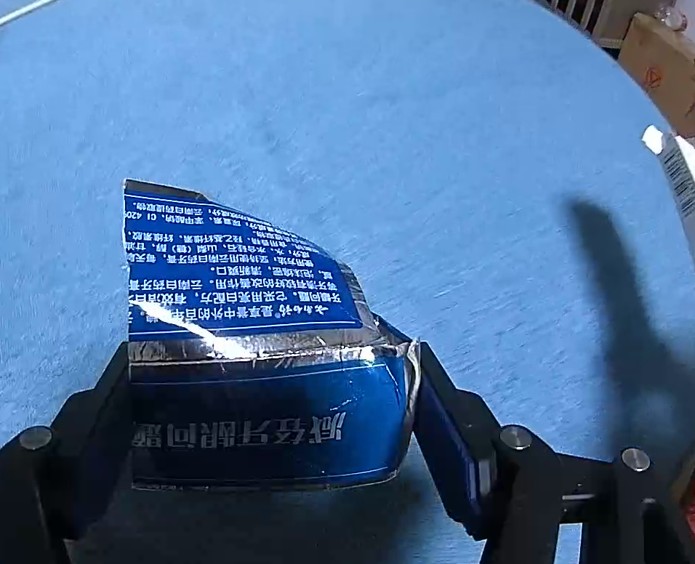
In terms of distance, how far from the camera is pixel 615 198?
10.47 inches

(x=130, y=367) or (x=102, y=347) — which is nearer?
(x=130, y=367)

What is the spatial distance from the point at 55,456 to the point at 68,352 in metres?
0.116

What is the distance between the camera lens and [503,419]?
0.176m

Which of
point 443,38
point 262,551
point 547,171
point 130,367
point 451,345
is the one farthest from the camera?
point 443,38

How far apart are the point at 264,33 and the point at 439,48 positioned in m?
0.151

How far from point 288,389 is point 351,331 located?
21 mm

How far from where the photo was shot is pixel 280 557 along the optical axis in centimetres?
13.6

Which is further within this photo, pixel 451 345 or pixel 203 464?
pixel 451 345

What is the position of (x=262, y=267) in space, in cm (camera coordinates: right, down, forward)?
(-2.2, -0.4, 11.4)

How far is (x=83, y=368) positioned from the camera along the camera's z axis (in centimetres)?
16.0

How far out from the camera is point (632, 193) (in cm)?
27.3

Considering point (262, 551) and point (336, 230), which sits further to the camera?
point (336, 230)

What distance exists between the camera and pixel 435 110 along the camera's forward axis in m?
0.287

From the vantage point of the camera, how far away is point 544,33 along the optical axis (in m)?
0.415

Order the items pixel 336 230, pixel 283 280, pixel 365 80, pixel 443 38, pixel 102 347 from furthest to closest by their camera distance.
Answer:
1. pixel 443 38
2. pixel 365 80
3. pixel 336 230
4. pixel 102 347
5. pixel 283 280

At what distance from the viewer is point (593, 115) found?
1.063 ft

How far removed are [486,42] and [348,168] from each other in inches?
9.61

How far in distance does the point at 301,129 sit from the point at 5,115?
223 mm

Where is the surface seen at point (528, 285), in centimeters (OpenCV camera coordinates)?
(9.3, 0.3, 21.5)

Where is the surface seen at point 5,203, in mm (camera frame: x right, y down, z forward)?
(-193, -41, 197)

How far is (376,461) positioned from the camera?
0.354 ft

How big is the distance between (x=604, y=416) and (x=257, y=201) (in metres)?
0.204
